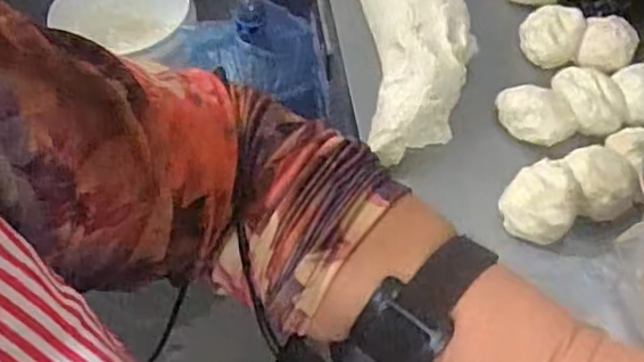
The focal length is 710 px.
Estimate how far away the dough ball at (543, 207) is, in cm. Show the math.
Endpoints: (542, 159), (541, 245)
Physical size ~ 7.7 cm
Size in the image = sqrt((542 - 541)**2 + (245 - 159)**2) = 86 px
Depth = focal length * physical size / size in the image = 710 * 7.7 / 86 = 63.6 cm
